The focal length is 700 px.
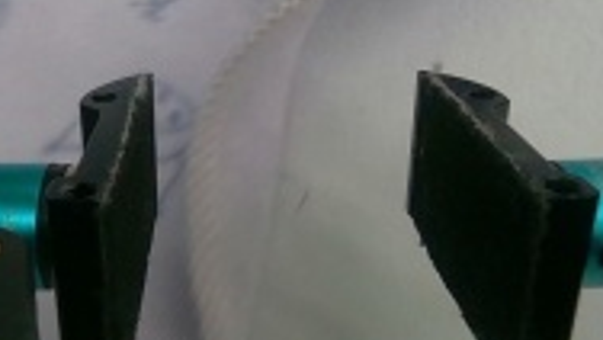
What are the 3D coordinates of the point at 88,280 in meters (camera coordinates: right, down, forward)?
(-0.023, 0.012, 0.073)

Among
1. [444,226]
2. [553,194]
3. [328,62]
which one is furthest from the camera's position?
[328,62]

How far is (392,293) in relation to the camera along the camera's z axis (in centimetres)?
12.6

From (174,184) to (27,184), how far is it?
41 mm

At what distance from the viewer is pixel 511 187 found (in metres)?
0.08

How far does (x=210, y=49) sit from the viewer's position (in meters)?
0.14

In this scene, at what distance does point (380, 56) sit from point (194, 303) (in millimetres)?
61

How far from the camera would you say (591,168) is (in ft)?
0.27

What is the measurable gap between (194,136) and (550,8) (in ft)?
0.27

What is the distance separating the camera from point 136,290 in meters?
0.09

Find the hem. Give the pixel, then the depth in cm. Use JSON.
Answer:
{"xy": [242, 120], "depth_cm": 11.5}

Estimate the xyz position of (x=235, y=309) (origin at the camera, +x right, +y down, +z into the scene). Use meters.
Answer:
(-0.012, 0.024, 0.124)

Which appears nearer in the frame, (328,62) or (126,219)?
(126,219)

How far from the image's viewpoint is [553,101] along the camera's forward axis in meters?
0.14

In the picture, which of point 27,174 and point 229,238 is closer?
point 27,174

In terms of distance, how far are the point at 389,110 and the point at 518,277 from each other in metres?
0.07

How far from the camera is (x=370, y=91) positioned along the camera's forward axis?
0.14m

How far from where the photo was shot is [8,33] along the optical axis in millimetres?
144
